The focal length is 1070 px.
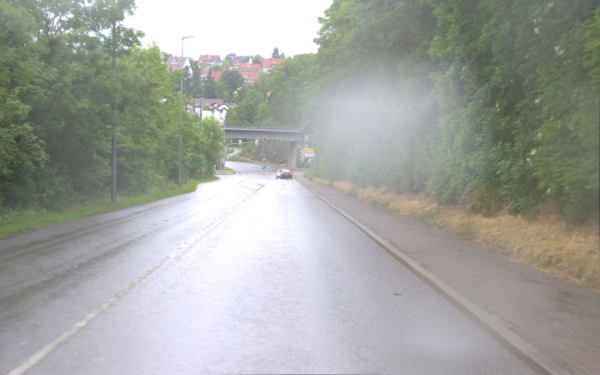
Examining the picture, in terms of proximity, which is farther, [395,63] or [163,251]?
[395,63]

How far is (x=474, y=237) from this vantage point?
24.1 m

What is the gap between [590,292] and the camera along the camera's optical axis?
1376 centimetres

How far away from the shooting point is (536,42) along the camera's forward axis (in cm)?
2178

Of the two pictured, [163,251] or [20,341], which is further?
[163,251]

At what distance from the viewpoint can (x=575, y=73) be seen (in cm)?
1998

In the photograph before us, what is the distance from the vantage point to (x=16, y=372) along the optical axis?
808 cm

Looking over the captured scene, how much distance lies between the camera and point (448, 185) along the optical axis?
107 ft

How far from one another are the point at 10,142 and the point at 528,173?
577 inches

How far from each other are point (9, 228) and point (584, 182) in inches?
496

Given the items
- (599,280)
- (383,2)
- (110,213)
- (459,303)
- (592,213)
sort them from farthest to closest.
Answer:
(383,2) > (110,213) > (592,213) > (599,280) > (459,303)

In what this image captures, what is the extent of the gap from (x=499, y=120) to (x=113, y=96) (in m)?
16.7

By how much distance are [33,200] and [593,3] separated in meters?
19.4

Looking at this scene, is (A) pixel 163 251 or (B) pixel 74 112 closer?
(A) pixel 163 251

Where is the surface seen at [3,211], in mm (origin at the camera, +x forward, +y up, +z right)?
(28944, -750, -7964)

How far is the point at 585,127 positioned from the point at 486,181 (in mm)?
10395

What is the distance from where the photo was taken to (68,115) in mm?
34318

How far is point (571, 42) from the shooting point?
704 inches

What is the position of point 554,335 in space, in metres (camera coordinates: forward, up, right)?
(9.56, -1.34, 2.29)

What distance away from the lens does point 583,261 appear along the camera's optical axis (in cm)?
1590

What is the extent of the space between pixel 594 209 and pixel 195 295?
8.80 metres

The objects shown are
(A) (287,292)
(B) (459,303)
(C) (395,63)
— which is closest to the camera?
(B) (459,303)

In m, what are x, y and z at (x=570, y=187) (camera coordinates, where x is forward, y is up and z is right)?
(19.24, -0.06, 4.90)
